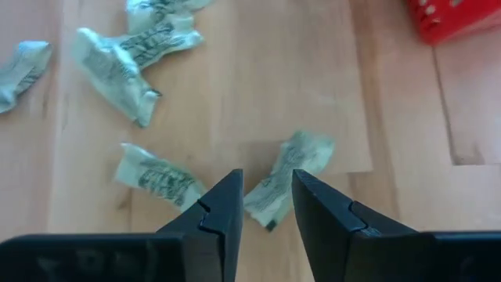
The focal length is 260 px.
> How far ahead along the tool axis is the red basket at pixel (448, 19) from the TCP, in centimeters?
4.2 centimeters
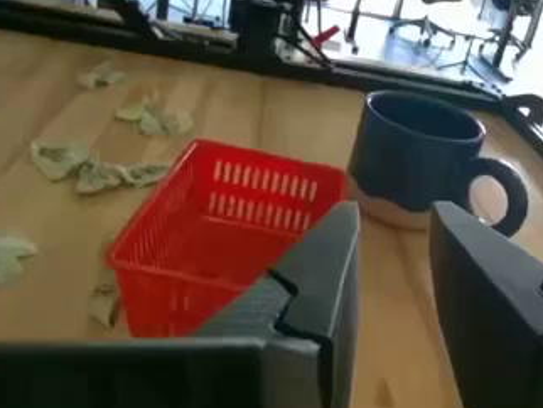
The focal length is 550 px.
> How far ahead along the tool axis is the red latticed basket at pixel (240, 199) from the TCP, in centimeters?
26.1 centimeters
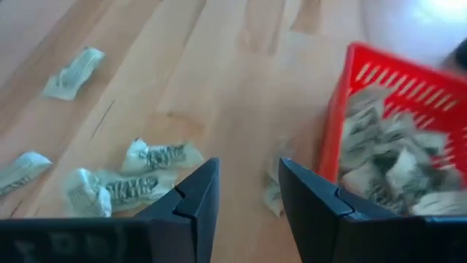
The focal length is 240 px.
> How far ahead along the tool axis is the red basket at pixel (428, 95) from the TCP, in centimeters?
8.7 centimeters
